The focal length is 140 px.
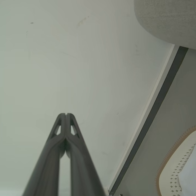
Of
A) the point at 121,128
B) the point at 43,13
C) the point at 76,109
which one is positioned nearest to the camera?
the point at 43,13

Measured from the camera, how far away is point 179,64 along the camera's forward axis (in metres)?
0.64

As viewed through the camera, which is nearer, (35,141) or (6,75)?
(6,75)

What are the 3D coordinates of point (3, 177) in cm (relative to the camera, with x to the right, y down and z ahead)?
(-59.0, 50.5, 70.7)

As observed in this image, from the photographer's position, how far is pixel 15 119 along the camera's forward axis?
56.1 centimetres

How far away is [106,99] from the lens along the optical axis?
2.094 ft

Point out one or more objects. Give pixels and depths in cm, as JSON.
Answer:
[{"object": "basket", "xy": [179, 142], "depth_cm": 43.6}]

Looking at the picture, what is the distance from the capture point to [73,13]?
456 millimetres

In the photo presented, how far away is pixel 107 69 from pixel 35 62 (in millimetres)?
284

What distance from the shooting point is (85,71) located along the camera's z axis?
0.55 metres

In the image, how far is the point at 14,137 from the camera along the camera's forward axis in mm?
603

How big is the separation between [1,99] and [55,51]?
0.31m

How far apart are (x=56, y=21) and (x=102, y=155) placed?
0.71 meters

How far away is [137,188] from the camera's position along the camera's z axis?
2.599 feet

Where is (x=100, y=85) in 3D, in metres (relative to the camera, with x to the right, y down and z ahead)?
(0.005, -0.051, 0.598)

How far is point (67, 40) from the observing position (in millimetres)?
485

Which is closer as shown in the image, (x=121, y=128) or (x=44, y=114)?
(x=44, y=114)

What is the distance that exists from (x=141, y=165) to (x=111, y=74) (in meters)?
0.55
